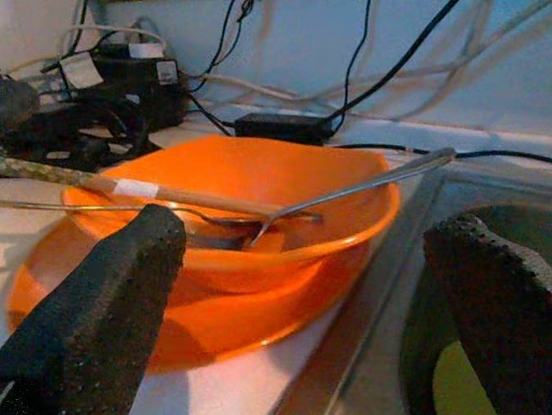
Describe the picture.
Between two dark gripper fingers, an orange bowl holding utensils sits on an orange plate beside a metal sink, with black devices and cables behind it.

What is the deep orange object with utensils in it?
A bowl.

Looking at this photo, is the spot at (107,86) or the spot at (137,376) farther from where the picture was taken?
the spot at (107,86)

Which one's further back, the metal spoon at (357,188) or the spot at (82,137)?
the spot at (82,137)

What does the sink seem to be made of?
The sink seems to be made of metal.

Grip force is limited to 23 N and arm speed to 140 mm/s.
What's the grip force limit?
23 N.

